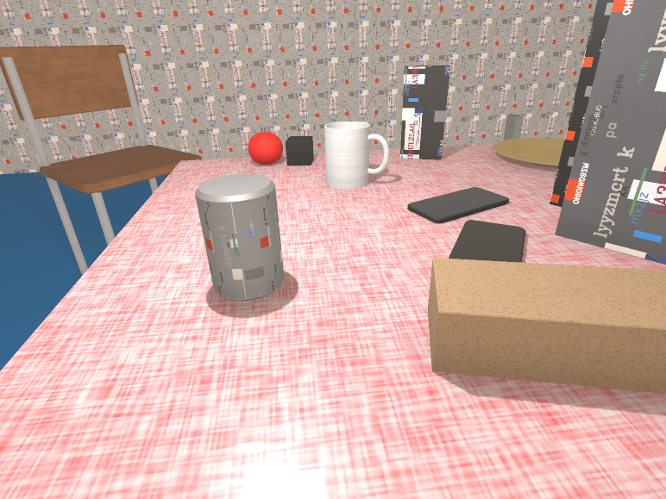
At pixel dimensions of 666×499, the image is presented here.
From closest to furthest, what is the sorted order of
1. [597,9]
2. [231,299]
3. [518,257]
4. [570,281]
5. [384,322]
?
[570,281] < [384,322] < [231,299] < [518,257] < [597,9]

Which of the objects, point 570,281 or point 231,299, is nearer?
point 570,281

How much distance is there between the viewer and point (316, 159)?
2.844 ft

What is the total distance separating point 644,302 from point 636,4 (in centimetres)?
29.8

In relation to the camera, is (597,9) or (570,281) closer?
(570,281)

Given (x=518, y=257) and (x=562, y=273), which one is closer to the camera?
(x=562, y=273)

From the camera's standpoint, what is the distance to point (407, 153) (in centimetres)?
84.9

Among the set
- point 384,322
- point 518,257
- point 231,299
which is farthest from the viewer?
point 518,257

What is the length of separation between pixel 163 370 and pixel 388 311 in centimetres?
19.8

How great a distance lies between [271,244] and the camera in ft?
1.248

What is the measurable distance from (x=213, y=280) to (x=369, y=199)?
12.64 inches

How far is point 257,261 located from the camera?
0.375m

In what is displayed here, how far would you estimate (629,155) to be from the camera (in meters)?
0.421

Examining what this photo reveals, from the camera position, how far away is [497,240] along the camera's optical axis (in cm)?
47.9

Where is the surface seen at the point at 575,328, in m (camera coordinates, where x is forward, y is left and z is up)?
(0.265, -0.163, -0.053)

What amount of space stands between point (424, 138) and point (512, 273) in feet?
1.867

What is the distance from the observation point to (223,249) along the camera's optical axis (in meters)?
0.365

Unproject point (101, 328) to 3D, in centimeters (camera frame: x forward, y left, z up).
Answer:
(36.2, 21.0, -7.2)

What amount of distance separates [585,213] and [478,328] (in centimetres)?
29.5

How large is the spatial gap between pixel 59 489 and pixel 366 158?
57.6cm

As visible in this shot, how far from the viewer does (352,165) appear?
0.666 m

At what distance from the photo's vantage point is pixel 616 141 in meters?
0.425

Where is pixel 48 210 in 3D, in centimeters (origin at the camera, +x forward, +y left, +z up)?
(234.1, 167.2, 23.0)
